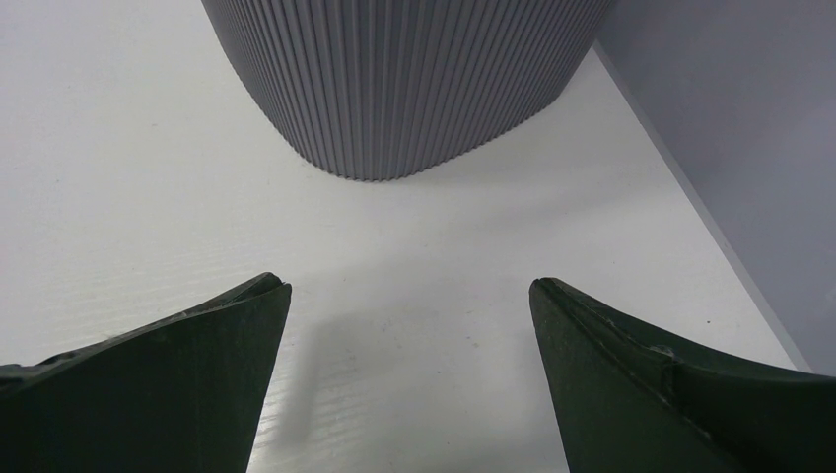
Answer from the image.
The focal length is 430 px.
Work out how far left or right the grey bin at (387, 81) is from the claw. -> 0.8 cm left.
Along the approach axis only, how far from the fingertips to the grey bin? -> Around 7.2 cm.
